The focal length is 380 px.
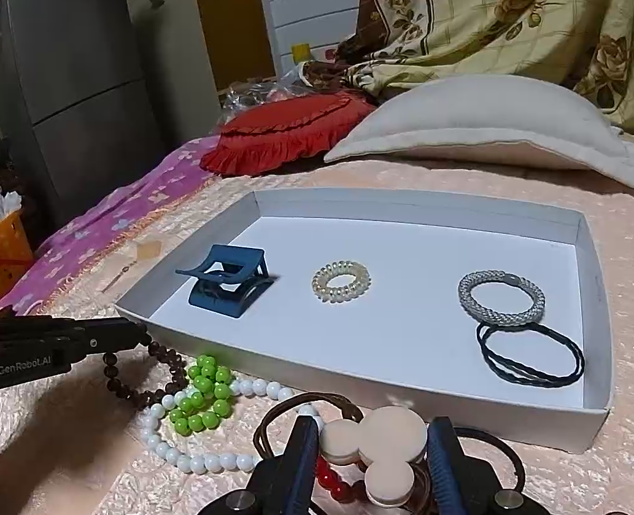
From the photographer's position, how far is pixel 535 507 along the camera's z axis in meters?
0.057

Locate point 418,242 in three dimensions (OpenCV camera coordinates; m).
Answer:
(0.085, -0.014, 0.312)

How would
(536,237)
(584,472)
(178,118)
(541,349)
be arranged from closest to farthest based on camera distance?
(584,472) → (541,349) → (536,237) → (178,118)

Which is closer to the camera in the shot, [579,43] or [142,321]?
[142,321]

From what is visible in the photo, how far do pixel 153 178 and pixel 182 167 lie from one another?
8.1cm

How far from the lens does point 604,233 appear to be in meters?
0.278

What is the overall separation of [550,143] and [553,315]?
25.5 centimetres

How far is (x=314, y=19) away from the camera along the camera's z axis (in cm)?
117.7

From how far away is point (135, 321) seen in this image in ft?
0.867

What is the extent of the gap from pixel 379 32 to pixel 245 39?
2.022 feet

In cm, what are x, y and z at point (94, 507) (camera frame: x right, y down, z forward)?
(-13.6, 13.2, 15.5)

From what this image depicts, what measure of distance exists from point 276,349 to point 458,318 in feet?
0.385

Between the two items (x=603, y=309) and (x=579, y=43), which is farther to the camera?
(x=579, y=43)

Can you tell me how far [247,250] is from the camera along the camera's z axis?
0.299 metres

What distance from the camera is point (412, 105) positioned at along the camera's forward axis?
49.2 cm

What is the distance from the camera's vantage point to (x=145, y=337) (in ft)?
0.823

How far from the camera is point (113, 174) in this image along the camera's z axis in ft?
4.510

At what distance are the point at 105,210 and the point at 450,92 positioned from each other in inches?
27.63

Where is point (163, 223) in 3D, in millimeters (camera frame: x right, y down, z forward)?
(-226, -58, 528)

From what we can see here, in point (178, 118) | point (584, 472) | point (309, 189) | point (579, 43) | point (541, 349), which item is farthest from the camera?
point (178, 118)

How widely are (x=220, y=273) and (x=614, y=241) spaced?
348mm

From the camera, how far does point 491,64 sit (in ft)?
2.579

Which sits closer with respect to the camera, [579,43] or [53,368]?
[53,368]
